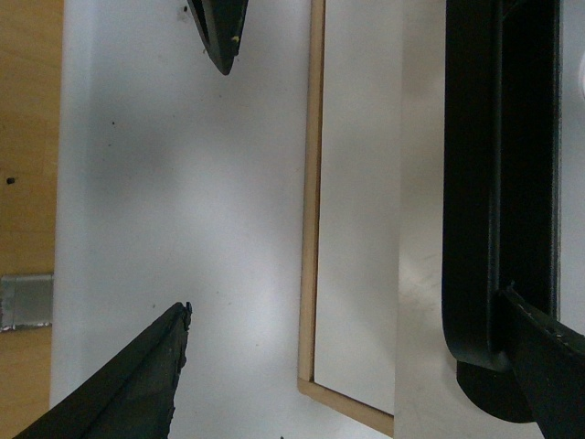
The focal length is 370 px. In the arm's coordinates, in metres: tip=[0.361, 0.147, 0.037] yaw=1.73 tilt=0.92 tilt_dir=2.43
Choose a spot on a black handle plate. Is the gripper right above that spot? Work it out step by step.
Black handle plate: at (498, 183)
Where the gripper would land: (123, 263)
Offset right in the image ≈ 0.020 m
Offset up in the image ≈ 0.032 m
Image right, in the arm's axes = (cos(yaw), sin(yaw)) = (cos(1.73), sin(1.73)) = (-0.159, 0.987)
Image up, in the arm's axes = (-sin(yaw), cos(yaw)) = (-0.987, -0.159)
Move = offset right × image right + offset up × image up = 0.020 × (-0.159, 0.987) + 0.032 × (-0.987, -0.159) = (-0.035, 0.015) m
Goal = tip + move = (0.361, 0.147) + (-0.035, 0.015) = (0.326, 0.162) m
Length of the move = √((-0.035)² + 0.015²) = 0.038 m
Lined up (within 0.02 m)? 0.038 ≥ 0.02, so no
